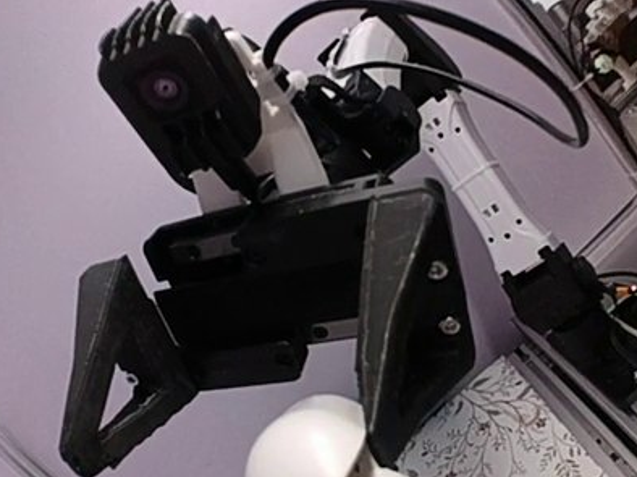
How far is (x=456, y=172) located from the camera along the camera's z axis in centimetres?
53.6

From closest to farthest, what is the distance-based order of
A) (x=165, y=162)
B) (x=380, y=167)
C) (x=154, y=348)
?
1. (x=165, y=162)
2. (x=154, y=348)
3. (x=380, y=167)

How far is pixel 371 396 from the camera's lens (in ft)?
0.403

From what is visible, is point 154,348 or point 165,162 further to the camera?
point 154,348

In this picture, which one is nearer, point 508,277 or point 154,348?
point 154,348

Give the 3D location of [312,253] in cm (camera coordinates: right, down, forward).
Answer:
(-0.2, 0.5, 18.3)

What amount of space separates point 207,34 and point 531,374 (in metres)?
0.612

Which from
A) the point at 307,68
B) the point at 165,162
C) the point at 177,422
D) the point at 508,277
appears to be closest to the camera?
the point at 165,162

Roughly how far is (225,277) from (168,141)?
0.194 ft

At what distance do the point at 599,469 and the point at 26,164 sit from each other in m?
0.809

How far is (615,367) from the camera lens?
50.3cm

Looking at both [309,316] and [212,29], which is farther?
[309,316]

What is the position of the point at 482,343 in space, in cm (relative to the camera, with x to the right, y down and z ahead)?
(24.0, 15.3, 77.3)

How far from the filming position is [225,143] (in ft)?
0.551

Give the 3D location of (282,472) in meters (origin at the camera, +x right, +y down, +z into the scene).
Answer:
(-0.006, 0.036, 0.079)

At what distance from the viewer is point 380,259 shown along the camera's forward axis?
0.491ft

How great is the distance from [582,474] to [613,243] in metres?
0.380

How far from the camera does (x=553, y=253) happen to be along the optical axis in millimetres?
495

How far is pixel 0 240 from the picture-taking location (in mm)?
742

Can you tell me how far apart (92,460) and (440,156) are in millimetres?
459

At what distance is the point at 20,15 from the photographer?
0.689 meters

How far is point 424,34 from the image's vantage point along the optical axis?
0.522 meters

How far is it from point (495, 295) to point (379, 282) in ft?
2.191
